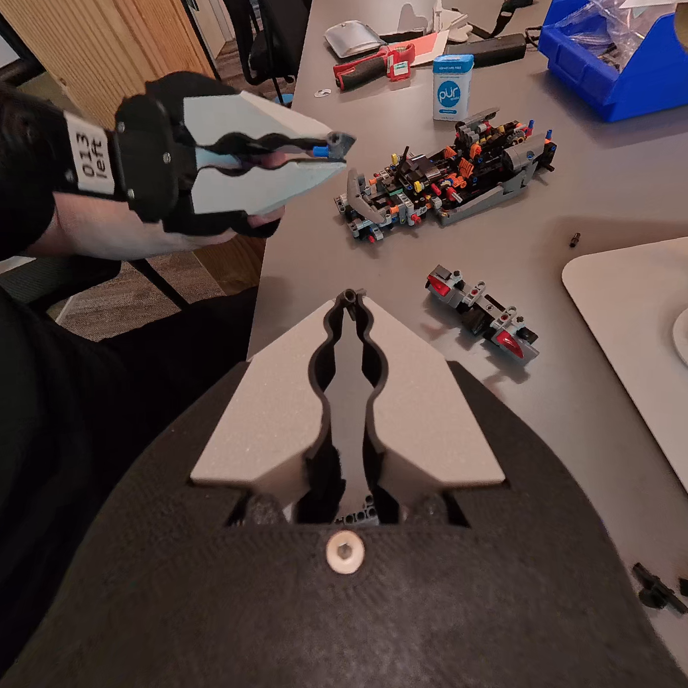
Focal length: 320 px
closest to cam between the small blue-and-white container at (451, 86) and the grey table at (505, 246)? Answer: That's the grey table.
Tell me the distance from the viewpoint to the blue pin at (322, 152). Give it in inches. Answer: That's 6.5 inches.
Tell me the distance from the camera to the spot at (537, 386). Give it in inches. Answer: The spot at (537, 386) sits about 9.6 inches away.
